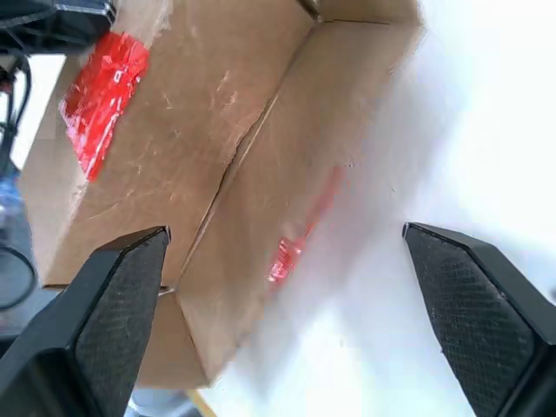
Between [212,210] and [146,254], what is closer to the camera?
[146,254]

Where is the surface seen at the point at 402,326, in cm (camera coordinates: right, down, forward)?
(4.0, 3.7, 10.5)

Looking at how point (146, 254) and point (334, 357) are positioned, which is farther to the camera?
point (334, 357)

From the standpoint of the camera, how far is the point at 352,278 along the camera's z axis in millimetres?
119

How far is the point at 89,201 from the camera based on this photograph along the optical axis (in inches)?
4.54

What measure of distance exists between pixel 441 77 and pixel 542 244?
5.7 centimetres

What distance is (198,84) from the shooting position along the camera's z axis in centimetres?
11.9

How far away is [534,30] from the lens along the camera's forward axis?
94 mm

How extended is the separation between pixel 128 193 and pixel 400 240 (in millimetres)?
95

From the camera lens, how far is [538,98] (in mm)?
92

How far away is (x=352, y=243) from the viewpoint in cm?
12.0

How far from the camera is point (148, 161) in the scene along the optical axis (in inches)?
4.79

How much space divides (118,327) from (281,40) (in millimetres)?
115

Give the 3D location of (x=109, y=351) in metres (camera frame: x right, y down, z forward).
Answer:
(-0.030, 0.027, 0.063)

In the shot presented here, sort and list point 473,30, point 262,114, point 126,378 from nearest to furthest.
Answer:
point 126,378
point 473,30
point 262,114

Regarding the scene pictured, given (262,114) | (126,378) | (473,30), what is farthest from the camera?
(262,114)

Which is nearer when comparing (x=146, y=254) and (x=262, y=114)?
(x=146, y=254)

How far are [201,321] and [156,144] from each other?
8.0cm

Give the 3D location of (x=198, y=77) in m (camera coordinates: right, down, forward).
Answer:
(-0.025, -0.045, 0.117)

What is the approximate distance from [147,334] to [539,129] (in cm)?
11.6

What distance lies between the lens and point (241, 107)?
5.42 inches

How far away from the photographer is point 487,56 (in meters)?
0.100
